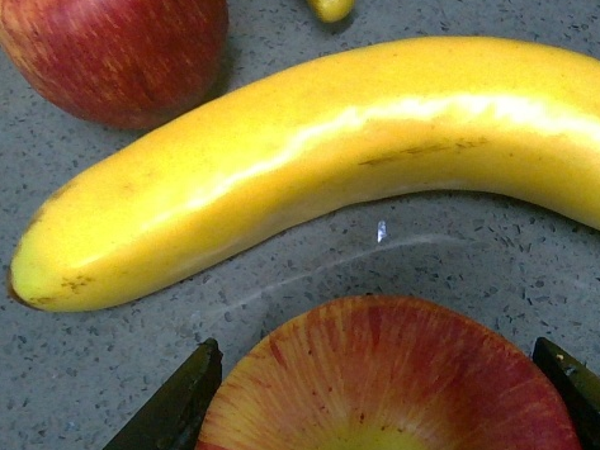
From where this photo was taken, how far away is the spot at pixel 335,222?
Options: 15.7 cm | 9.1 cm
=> 15.7 cm
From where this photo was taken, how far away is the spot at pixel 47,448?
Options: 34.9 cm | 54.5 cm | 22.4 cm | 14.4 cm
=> 14.4 cm
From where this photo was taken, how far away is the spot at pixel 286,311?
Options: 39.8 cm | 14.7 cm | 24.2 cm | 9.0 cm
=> 14.7 cm
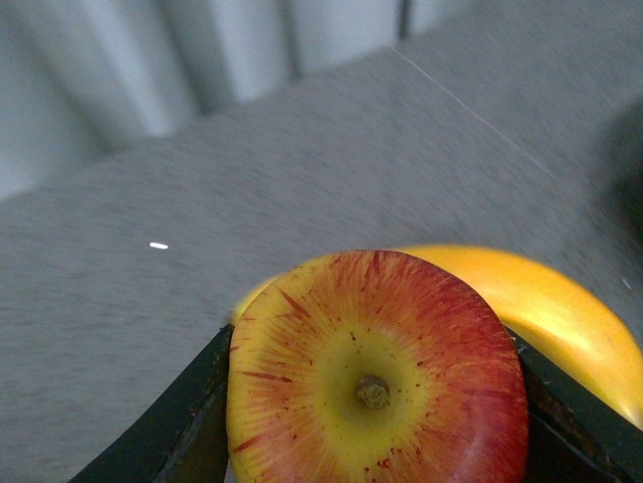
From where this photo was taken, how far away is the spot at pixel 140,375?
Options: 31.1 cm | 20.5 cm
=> 20.5 cm
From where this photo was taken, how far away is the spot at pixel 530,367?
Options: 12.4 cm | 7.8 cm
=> 7.8 cm
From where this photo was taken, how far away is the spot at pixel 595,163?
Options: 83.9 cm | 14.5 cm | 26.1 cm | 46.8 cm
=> 26.1 cm
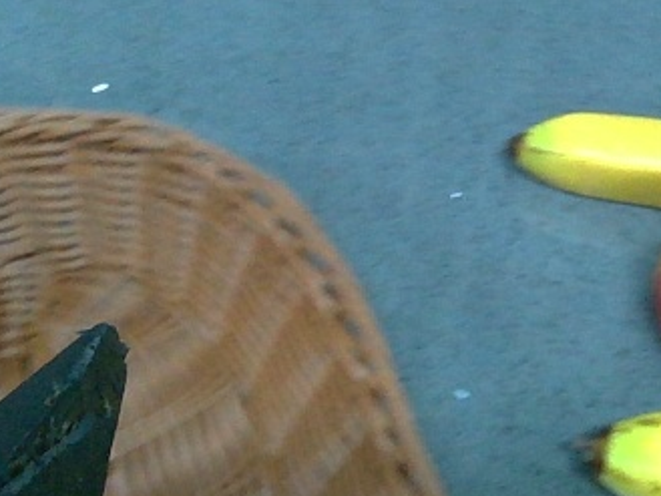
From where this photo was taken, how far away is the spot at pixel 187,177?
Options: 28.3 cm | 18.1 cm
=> 28.3 cm
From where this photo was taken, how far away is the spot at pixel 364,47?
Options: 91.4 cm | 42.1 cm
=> 42.1 cm
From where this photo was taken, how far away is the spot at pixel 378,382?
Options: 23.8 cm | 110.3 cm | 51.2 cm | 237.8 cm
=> 23.8 cm
